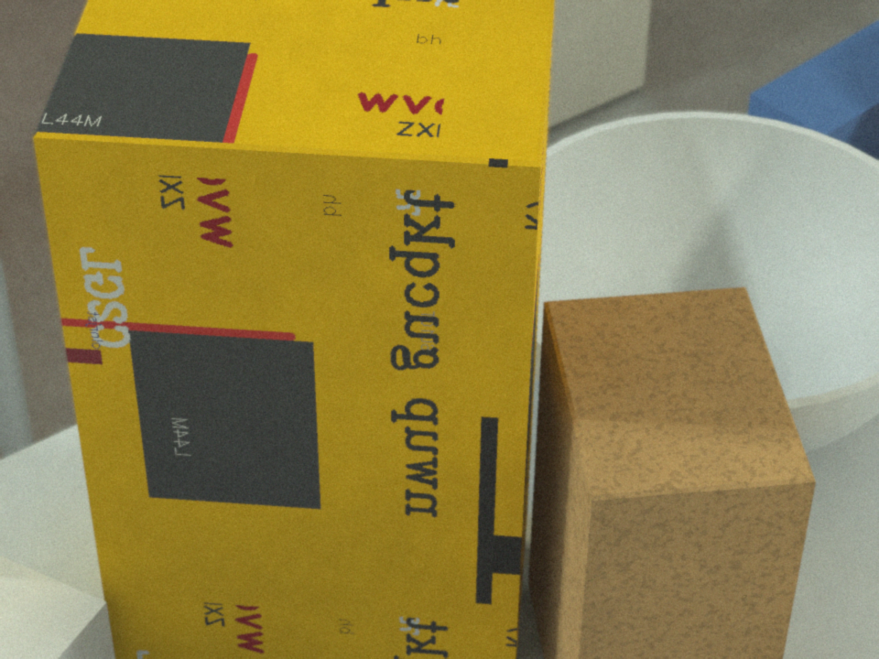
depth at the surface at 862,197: 575mm
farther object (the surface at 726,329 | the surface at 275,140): the surface at 726,329
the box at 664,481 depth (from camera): 410mm
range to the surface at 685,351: 440mm
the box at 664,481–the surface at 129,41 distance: 140mm
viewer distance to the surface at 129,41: 411mm
